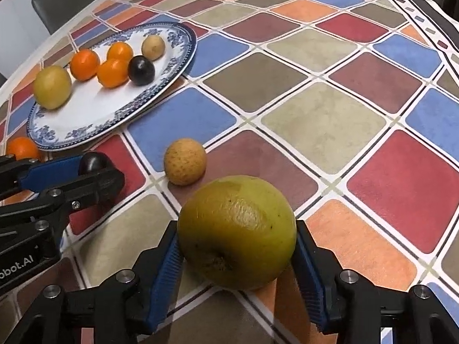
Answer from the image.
Query: Taking max over x of the image's centre point and the plate near (92, 110), which would be picked, the centre or the object?
Result: The centre.
Query: Suppose two copies of the plate near (92, 110) slid sideways at the same speed in opposite directions. Which way, right or left, is the one that exits the photo first going?
Result: Left.
Query: To bring the camera into contact with one of the small tan fruit near (186, 156) or the yellow-green fruit near (238, 223), which needs less travel?
Result: The yellow-green fruit.
Query: If you swept your eyes down from the top edge of the picture, which of the small tan fruit near (186, 156) or the yellow-green fruit near (238, 223) would you come to first?
Result: The small tan fruit.
